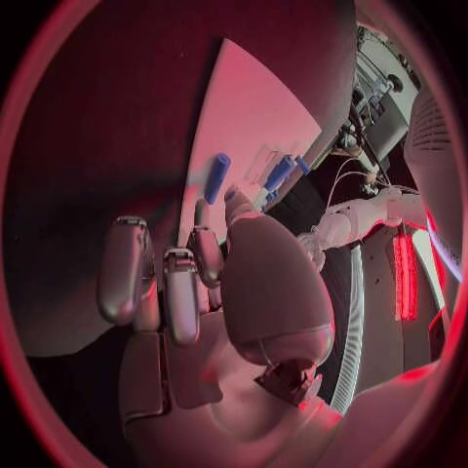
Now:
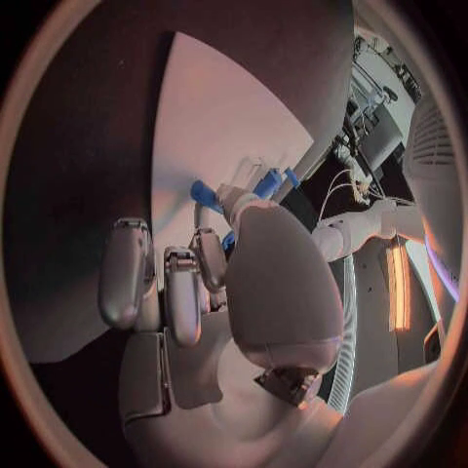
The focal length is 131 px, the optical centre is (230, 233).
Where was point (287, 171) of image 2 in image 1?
[297, 158]
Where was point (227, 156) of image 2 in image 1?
[250, 144]
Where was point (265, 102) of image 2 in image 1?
[283, 98]
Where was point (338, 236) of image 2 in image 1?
[346, 222]
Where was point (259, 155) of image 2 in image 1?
[276, 144]
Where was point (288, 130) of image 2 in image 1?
[299, 121]
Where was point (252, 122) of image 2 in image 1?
[271, 115]
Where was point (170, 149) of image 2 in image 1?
[209, 135]
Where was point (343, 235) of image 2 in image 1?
[351, 221]
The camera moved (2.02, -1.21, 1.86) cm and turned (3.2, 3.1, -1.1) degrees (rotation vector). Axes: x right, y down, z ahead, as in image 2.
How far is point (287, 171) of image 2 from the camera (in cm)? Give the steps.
Match in image 1: (297, 158)
Lens distortion: too large to triangulate
Estimated depth ≈ 26.5 cm
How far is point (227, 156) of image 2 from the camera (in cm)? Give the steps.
Match in image 1: (250, 144)
Lens distortion: too large to triangulate
Estimated depth ≈ 12.3 cm
